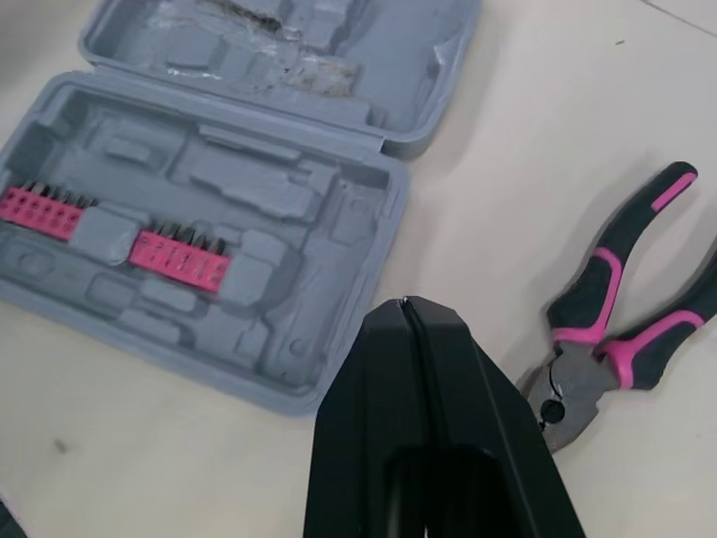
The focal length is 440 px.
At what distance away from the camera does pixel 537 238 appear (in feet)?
0.678

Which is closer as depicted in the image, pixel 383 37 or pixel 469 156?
pixel 469 156

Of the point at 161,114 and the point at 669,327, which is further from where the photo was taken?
the point at 161,114

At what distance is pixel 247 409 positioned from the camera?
0.191 meters

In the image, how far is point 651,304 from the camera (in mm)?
190

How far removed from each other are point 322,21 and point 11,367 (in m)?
0.240

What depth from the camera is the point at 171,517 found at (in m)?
0.178

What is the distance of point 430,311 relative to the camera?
83mm

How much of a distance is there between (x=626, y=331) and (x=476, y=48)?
16.7cm

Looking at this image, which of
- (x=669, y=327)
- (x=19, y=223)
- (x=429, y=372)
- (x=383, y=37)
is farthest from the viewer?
(x=383, y=37)

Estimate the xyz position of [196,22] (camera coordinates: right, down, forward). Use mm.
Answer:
(-98, -146, 256)

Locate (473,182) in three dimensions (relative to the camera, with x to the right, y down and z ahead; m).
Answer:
(0.055, -0.044, 0.218)

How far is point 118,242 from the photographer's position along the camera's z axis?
20.4cm

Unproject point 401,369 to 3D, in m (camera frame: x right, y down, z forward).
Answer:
(0.006, 0.015, 0.068)

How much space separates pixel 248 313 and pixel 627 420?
164 millimetres

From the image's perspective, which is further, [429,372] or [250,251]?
[250,251]

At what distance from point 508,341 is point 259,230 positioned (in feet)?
0.407

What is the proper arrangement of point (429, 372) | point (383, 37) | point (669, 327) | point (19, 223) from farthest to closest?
point (383, 37)
point (19, 223)
point (669, 327)
point (429, 372)

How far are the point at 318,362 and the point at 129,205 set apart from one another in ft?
0.409

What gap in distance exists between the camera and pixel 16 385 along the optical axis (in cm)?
19.9

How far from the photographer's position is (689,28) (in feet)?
0.779

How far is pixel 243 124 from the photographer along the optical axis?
21.9 cm

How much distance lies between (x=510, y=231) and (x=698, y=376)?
97 millimetres
